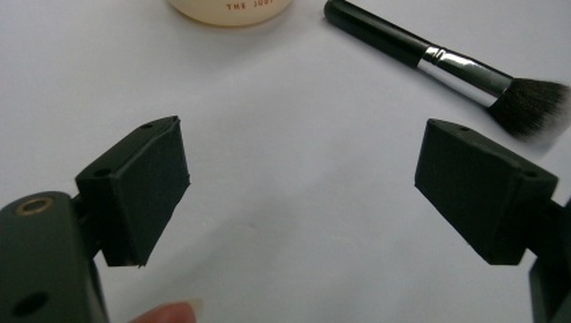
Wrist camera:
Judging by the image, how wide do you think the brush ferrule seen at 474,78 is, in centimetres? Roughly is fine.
2 centimetres
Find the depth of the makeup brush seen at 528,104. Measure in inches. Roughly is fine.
Estimated at 6 inches.
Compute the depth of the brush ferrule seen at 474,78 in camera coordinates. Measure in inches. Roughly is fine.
The brush ferrule seen at 474,78 sits about 7 inches away.
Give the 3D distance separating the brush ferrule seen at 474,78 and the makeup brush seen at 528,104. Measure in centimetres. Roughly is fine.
approx 3 centimetres
